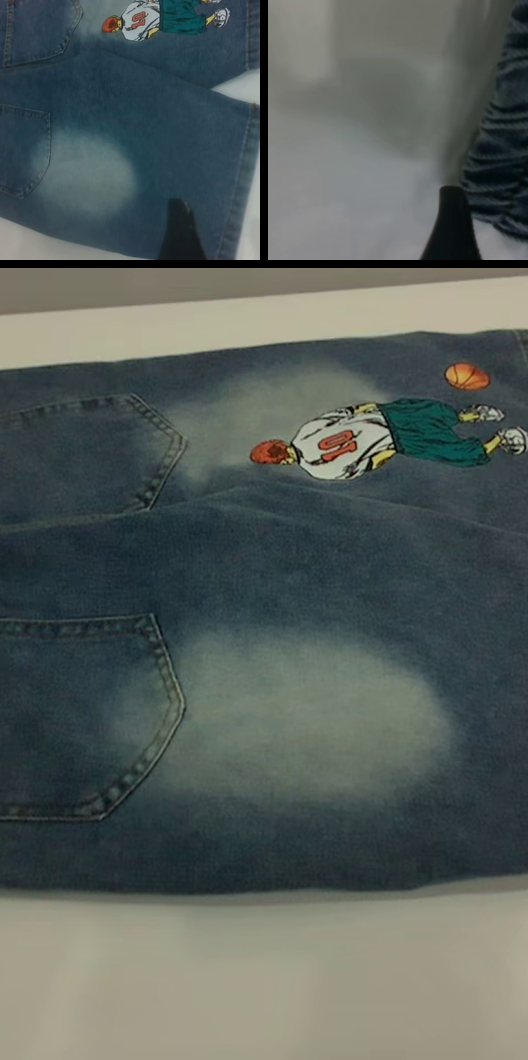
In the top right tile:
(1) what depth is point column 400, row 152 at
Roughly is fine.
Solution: about 14cm
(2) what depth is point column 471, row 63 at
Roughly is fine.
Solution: about 13cm
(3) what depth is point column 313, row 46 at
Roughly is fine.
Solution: about 12cm
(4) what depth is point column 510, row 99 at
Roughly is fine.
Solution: about 12cm
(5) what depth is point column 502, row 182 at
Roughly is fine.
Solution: about 13cm
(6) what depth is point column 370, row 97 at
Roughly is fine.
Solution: about 13cm
